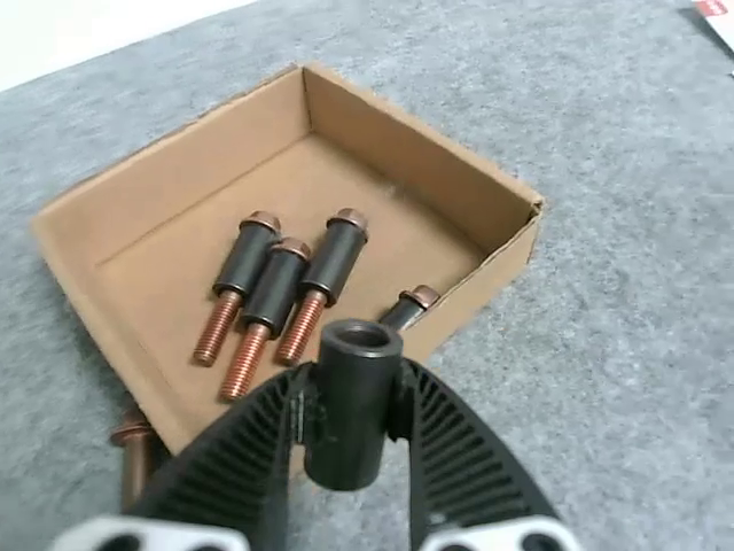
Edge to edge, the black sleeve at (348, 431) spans 0.8in.
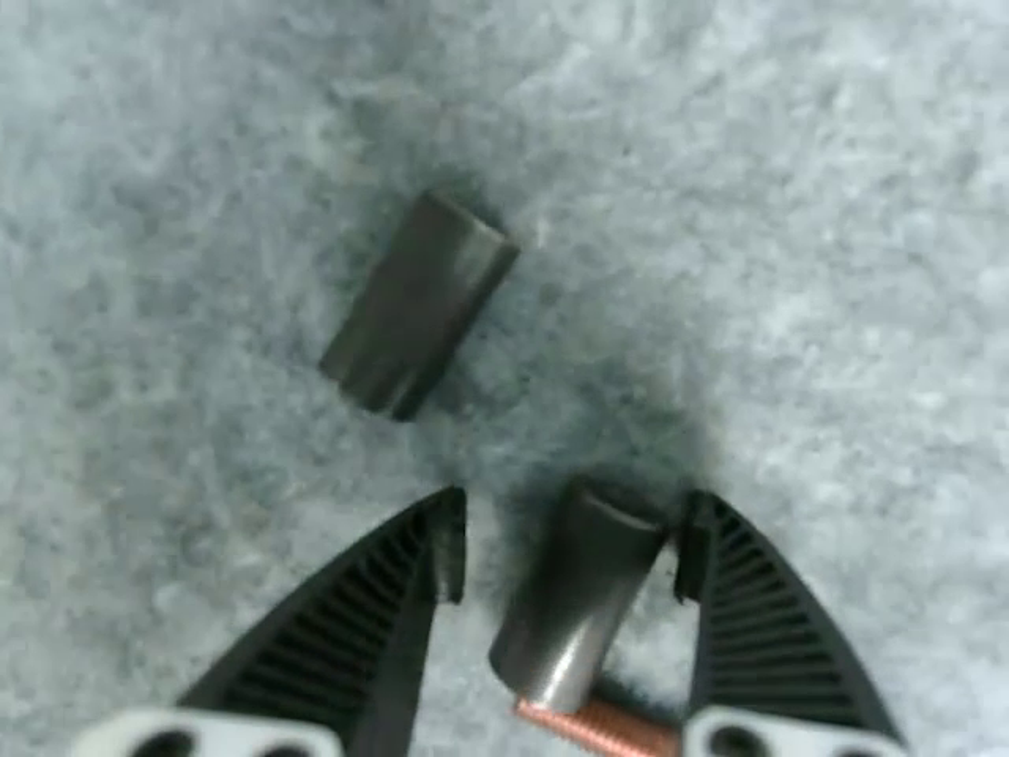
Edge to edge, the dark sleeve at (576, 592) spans 0.6in.
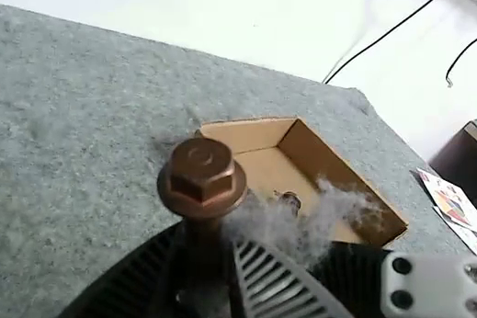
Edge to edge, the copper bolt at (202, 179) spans 0.8in.
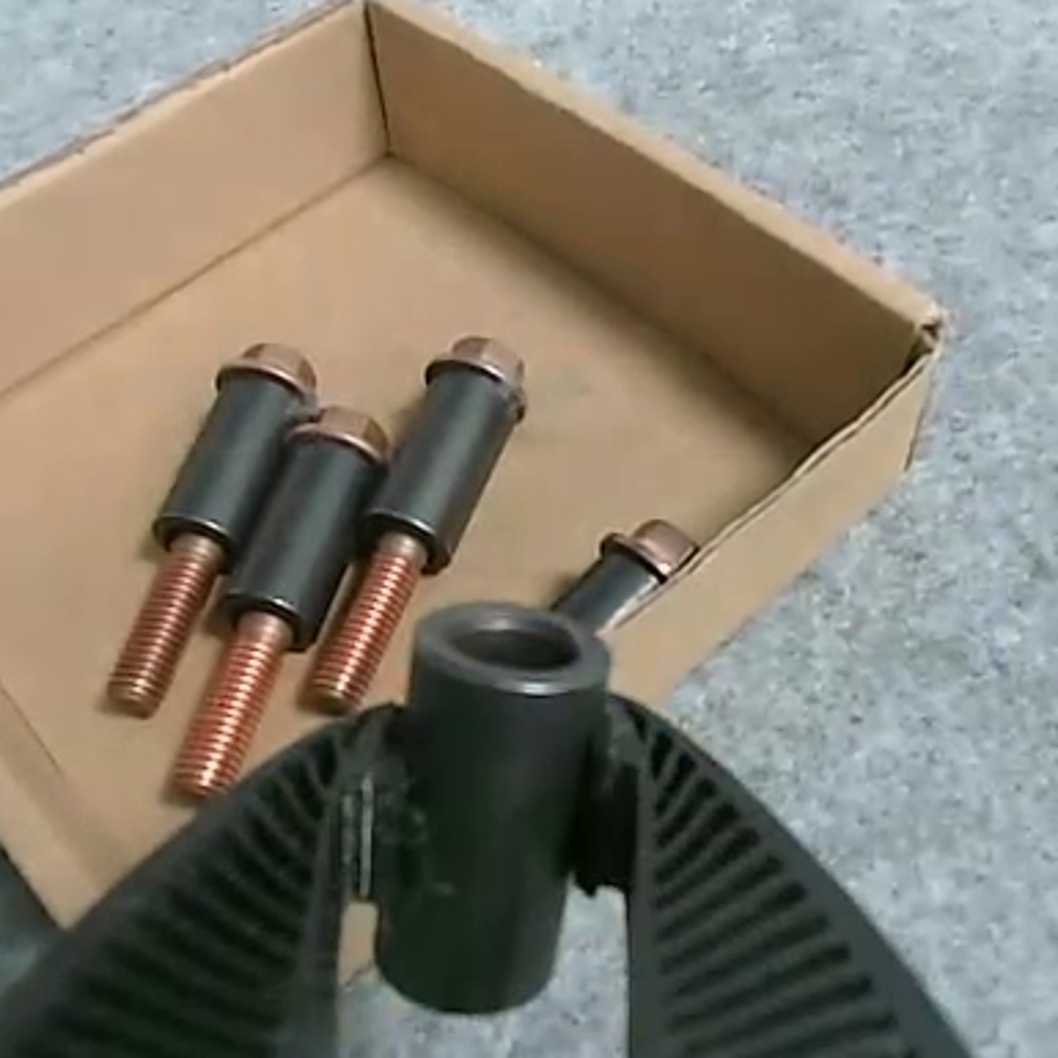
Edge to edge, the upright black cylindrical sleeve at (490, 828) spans 0.8in.
